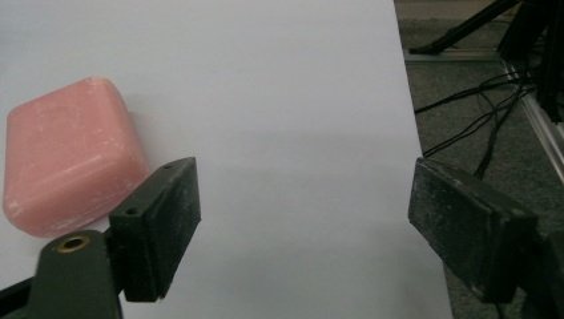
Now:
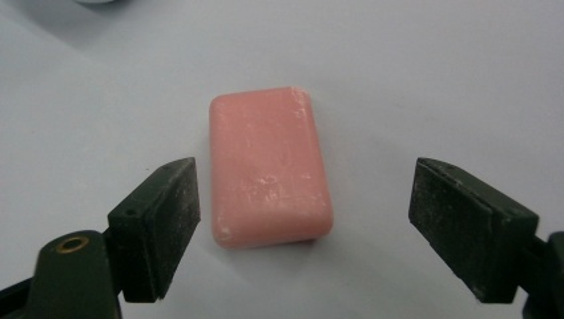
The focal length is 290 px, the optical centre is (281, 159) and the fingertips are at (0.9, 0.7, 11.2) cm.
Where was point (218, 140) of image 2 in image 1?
[12, 136]
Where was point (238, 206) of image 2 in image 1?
[29, 178]
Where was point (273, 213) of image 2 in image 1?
[65, 170]
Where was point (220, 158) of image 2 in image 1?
[13, 148]
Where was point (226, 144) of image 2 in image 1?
[19, 136]
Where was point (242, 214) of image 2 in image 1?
[32, 183]
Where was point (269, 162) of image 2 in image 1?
[62, 133]
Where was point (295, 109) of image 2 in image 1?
[89, 89]
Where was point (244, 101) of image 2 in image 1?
[37, 102]
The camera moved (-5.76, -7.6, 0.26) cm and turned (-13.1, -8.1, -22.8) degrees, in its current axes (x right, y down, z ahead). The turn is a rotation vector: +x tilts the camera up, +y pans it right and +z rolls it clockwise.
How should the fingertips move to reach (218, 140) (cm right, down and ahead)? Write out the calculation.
In image 1: (12, 136)
Lens distortion: small
With the camera's turn undone = (12, 136) rotated by (13.1, 8.1, 22.8) degrees = (102, -19)
Shift in y = -19 - 140 = -159 px
Pixels from centre = -19 - 159 = -178 px
Depth = (focal length · move down - pixels from centre · move ahead) / shift = (290 · (-7.6) - (-178) · 0.26) / (-159) = (-2204 - (-46.28)) / (-159) = -2157.72 / (-159) = 13.6 cm
Right of the camera = (x - centre x) · depth / focal length = (218 - 281) · 13.6 / 290 = -3.0 cm
Down from the camera = (y - centre y) · depth / focal length = (140 - 159) · 13.6 / 290 = -0.9 cm
From the fingertips = (right, down, depth) - fingertips = (-3.0, -0.9, 13.6) - (0.9, 0.7, 11.2) = (-3.9, -1.6, 2.4) cm
Between the fingers? no
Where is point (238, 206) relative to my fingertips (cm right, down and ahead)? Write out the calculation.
In image 1: (29, 178)
Lens distortion: small
With the camera's turn undone = (29, 178) rotated by (13.1, 8.1, 22.8) degrees = (107, 28)
Shift in y = 28 - 206 = -178 px
Pixels from centre = 28 - 159 = -131 px
Depth = (focal length · move down - pixels from centre · move ahead) / shift = (290 · (-7.6) - (-131) · 0.26) / (-178) = (-2204 - (-34.06)) / (-178) = -2169.94 / (-178) = 12.2 cm
Right of the camera = (x - centre x) · depth / focal length = (238 - 281) · 12.2 / 290 = -1.8 cm
Down from the camera = (y - centre y) · depth / focal length = (206 - 159) · 12.2 / 290 = 2.0 cm
From the fingertips = (right, down, depth) - fingertips = (-1.8, 2.0, 12.2) - (0.9, 0.7, 11.2) = (-2.7, 1.3, 1.0) cm
Between the fingers? maybe
